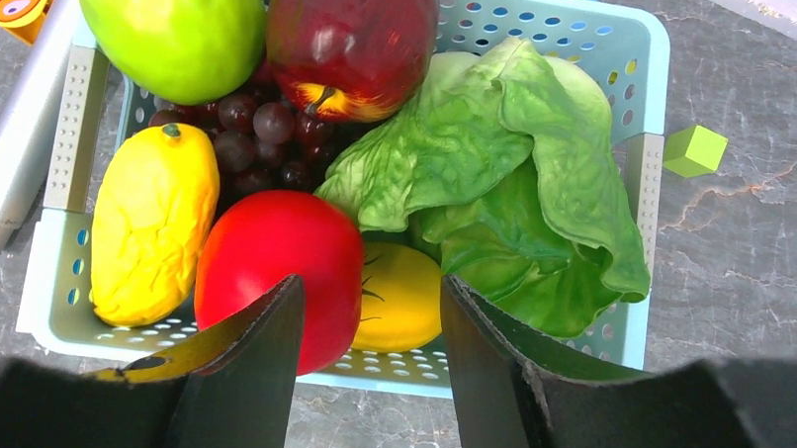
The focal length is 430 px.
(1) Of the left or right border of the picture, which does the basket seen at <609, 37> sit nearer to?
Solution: right
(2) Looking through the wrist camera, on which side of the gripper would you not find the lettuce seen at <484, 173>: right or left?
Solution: left
